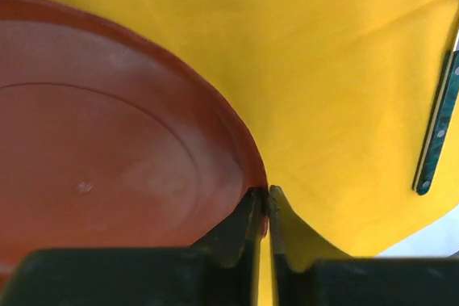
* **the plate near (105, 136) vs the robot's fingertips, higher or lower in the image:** higher
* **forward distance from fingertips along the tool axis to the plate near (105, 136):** 0.018 m
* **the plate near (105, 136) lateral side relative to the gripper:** left
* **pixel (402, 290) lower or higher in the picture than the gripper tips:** lower
